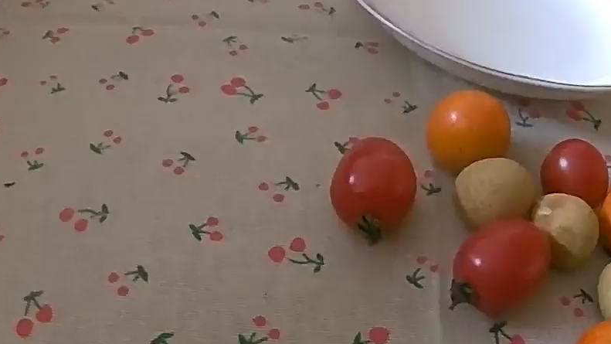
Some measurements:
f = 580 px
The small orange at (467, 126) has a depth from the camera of 21.0 centimeters.
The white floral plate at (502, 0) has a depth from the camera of 30.4 centimeters.
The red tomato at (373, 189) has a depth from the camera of 19.5 centimeters.
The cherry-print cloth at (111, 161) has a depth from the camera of 22.6 centimeters.
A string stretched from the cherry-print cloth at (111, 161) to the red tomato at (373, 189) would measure 10.8 centimeters.
